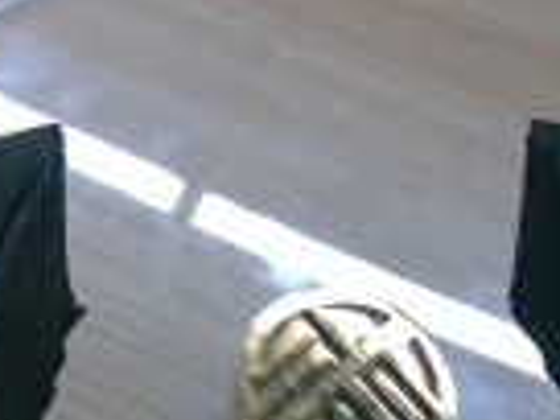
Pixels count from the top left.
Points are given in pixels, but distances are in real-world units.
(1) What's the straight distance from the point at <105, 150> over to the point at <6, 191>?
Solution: 4.1 inches
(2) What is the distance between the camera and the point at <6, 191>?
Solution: 3.3 inches
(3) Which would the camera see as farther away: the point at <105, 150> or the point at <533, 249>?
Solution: the point at <105, 150>
